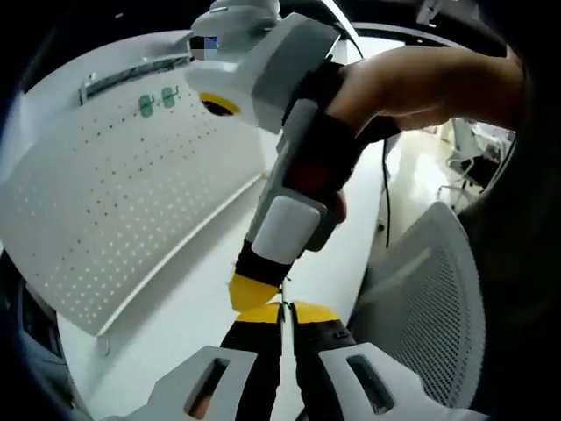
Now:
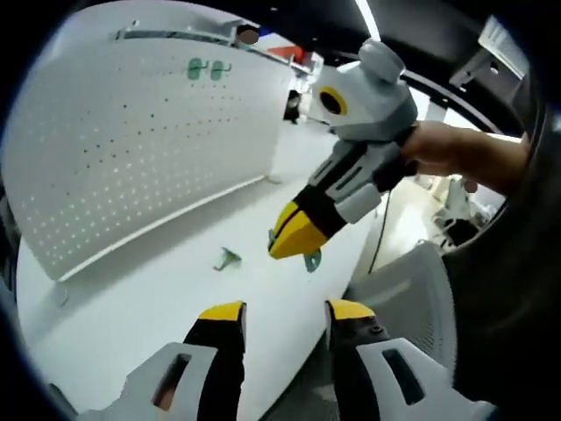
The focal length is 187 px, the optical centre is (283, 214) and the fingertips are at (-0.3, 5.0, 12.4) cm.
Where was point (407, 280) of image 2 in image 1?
[427, 248]
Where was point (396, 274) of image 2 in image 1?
[412, 245]
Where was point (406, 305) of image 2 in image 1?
[428, 279]
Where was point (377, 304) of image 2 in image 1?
[401, 280]
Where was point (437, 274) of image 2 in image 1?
[455, 238]
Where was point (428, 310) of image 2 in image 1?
[451, 281]
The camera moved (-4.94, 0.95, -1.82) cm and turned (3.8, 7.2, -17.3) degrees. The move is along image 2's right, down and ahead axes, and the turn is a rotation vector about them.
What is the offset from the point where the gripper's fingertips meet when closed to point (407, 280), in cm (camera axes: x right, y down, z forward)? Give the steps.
In image 1: (427, 248)
Lens distortion: too large to triangulate
Depth ≈ 21.8 cm
Right of the camera ≈ 18.3 cm
Down from the camera ≈ 9.7 cm
Offset = (right, down, depth) - fingertips = (18.3, 9.7, 21.8) - (-0.3, 5.0, 12.4) = (18.6, 4.7, 9.4) cm
Between the fingers? no
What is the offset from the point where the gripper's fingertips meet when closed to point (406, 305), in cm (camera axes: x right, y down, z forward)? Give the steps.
In image 1: (428, 279)
Lens distortion: too large to triangulate
Depth ≈ 19.1 cm
Right of the camera ≈ 16.8 cm
Down from the camera ≈ 12.4 cm
Offset = (right, down, depth) - fingertips = (16.8, 12.4, 19.1) - (-0.3, 5.0, 12.4) = (17.1, 7.4, 6.7) cm
Between the fingers? no
